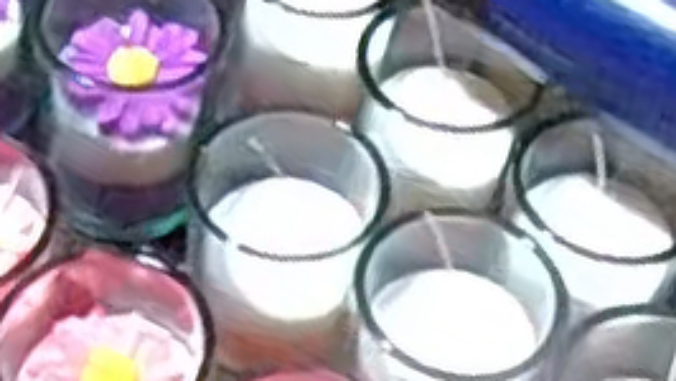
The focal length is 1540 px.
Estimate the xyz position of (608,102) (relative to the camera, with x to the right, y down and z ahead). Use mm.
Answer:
(95, -31, 541)

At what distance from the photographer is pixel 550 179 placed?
1.977ft

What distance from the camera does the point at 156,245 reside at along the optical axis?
63.9 cm

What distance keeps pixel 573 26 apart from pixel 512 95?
0.069m

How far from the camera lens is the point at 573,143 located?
1.960ft

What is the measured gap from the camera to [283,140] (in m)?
0.558

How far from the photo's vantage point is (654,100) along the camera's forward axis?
529mm

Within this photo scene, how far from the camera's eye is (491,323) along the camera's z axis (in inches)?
21.67

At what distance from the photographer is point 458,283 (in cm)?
55.4

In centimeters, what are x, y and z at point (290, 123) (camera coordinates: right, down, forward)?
(-1.7, -2.4, 55.8)

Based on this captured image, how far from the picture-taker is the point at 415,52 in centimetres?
61.6

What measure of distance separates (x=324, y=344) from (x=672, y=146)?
0.141m

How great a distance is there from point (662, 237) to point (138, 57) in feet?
0.696

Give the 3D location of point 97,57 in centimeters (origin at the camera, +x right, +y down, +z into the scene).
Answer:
(-9.3, -5.2, 59.8)

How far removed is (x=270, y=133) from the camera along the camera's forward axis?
561 millimetres
